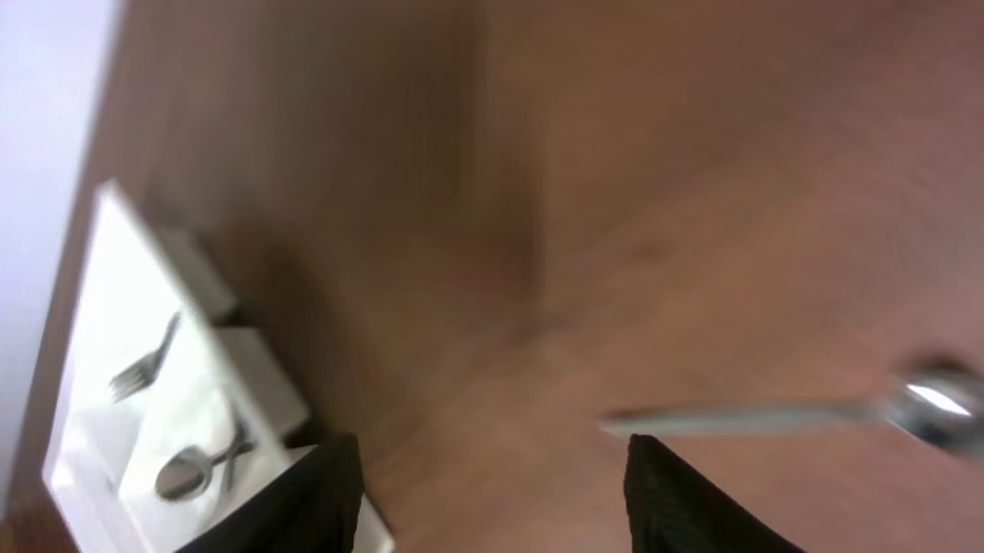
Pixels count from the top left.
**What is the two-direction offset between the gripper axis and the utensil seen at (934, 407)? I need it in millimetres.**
Right by 145 millimetres, then down by 35 millimetres

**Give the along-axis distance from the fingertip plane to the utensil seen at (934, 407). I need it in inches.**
2.3 inches

